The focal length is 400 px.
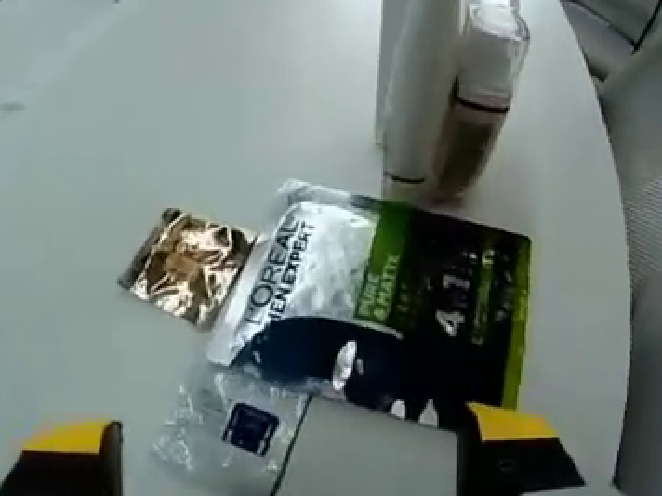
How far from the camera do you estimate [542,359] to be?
7.35 inches

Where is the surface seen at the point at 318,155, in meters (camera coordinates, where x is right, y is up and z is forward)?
(-0.007, 0.061, 0.254)

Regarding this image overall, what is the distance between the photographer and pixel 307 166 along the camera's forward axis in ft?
0.820

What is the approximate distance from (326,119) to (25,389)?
272mm

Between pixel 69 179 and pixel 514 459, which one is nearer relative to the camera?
pixel 514 459

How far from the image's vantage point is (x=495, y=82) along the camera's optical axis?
15.3 centimetres

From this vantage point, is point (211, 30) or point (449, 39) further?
point (211, 30)

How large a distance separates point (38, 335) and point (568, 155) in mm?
391

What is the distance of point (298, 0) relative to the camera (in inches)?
14.65

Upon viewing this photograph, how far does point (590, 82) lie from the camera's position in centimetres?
30.9

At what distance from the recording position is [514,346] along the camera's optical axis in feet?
0.622

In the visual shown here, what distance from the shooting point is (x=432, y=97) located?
152mm

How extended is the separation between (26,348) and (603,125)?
47.6 cm

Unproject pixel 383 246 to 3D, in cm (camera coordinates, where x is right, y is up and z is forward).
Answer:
(2.9, 0.1, 21.7)

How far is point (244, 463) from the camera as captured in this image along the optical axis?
0.163 meters

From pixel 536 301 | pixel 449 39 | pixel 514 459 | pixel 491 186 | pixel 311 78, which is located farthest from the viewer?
pixel 311 78

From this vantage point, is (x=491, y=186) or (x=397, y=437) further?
(x=491, y=186)

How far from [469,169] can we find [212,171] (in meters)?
0.161

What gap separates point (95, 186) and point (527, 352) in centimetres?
30.0

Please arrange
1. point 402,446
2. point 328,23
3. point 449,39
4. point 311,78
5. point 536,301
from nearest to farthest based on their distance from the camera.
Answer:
point 449,39, point 402,446, point 536,301, point 311,78, point 328,23

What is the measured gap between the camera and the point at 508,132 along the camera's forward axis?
267 millimetres

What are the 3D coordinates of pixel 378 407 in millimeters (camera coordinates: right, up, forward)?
(24, -76, 176)

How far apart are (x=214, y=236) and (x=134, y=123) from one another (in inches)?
5.50
